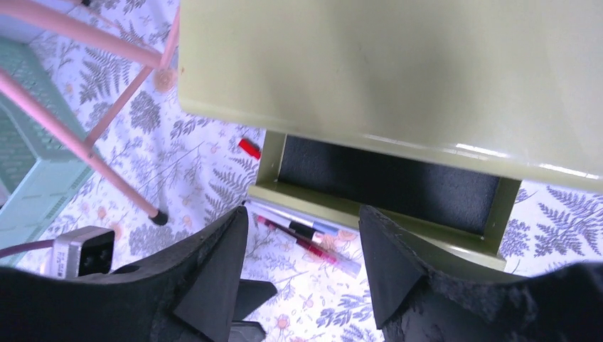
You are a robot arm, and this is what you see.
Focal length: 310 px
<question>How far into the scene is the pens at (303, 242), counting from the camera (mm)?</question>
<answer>about 377mm</answer>
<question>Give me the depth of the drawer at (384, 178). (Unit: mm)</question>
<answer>about 335mm</answer>
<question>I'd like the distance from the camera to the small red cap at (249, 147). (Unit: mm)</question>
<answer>about 390mm</answer>
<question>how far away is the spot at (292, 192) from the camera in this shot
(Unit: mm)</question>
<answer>about 333mm</answer>
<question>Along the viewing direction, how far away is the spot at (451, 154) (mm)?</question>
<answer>about 163mm</answer>
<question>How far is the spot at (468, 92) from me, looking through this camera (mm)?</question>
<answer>about 153mm</answer>
